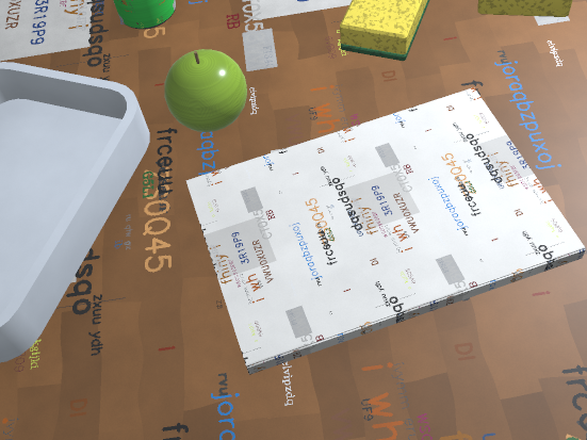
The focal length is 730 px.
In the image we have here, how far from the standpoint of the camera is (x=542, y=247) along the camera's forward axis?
479 millimetres

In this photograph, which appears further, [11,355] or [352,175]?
[352,175]

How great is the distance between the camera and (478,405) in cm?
43.5

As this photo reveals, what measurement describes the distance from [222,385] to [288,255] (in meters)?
0.098

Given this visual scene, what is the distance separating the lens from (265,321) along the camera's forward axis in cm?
46.7

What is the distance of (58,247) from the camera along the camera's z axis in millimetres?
487

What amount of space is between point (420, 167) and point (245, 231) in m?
0.134

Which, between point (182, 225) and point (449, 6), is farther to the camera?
point (449, 6)

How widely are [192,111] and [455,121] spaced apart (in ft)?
0.643

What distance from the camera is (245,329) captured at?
0.465 m

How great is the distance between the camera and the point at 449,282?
1.544 feet

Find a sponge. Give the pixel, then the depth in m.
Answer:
(386, 15), 0.598 m

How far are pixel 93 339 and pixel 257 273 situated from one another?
0.118 metres

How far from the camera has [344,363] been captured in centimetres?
45.8

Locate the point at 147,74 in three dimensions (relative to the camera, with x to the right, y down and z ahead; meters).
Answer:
(-0.125, -0.125, 0.625)

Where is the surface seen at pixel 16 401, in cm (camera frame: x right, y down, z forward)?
(-17.8, 11.7, 46.4)

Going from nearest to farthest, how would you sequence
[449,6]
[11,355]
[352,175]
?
[11,355] < [352,175] < [449,6]

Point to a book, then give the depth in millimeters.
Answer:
(375,227), 500 millimeters

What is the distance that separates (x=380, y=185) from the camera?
1.705 feet
